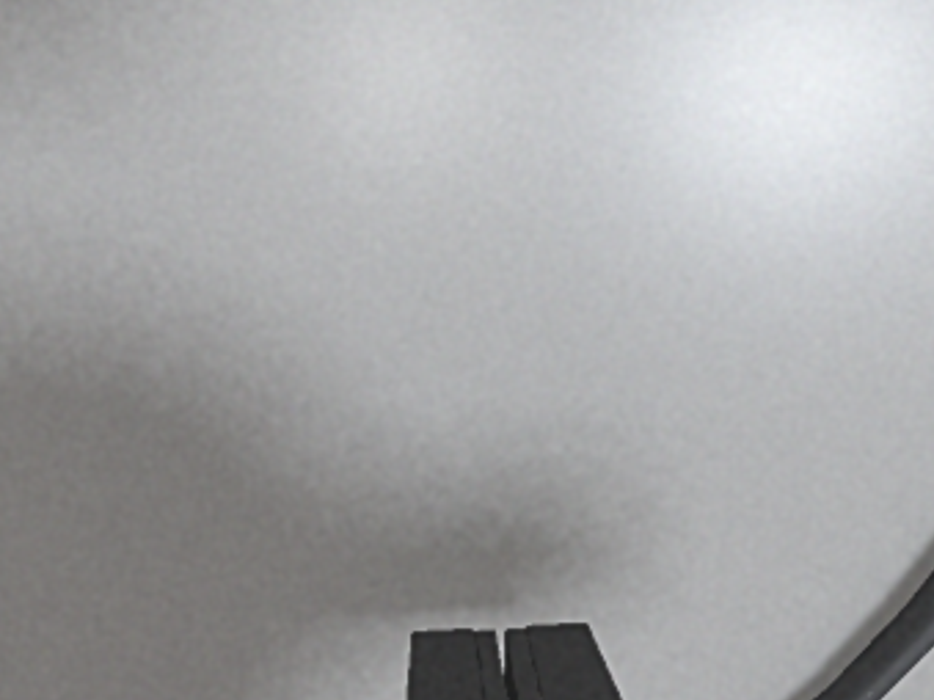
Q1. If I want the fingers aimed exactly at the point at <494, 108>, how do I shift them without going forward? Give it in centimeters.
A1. 0.2 centimeters left, then 6.3 centimeters up

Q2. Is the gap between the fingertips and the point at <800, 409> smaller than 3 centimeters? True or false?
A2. false

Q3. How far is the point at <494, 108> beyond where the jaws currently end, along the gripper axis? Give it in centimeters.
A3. 1.3 centimeters

